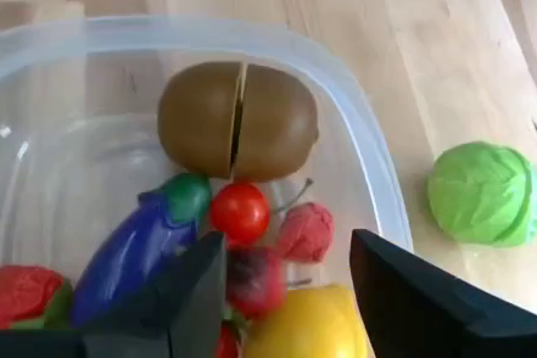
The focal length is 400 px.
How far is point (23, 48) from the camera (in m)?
0.143
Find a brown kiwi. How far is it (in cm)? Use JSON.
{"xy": [238, 119], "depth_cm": 15.1}
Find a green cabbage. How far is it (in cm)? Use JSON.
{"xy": [487, 193], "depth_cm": 17.1}
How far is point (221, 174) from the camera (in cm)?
15.5
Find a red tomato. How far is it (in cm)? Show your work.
Position in the image: (239, 210)
Edge pixels: (221, 189), (262, 237)
Apparent span = sqrt((262 - 221)^2 + (237 - 189)^2) = 63 px
Physical span ≈ 2.4 cm
Depth = focal length * physical span / apparent span = 400 * 2.4 / 63 = 15.2 cm
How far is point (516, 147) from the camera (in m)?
0.228
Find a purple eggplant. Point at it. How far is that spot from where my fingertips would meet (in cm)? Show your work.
Where the fingertips would meet: at (293, 248), depth ≈ 10.9 cm
Purple eggplant: at (138, 261), depth ≈ 13.0 cm
Forward = object depth - fingertip depth = 13.0 - 10.9 = 2.1 cm
Right of the fingertips ≈ -4.9 cm
Down from the fingertips ≈ 0.8 cm
Straight-line distance = sqrt(forward^2 + right^2 + down^2) = sqrt(2.1^2 + (-4.9)^2 + 0.8^2) = 5.4 cm
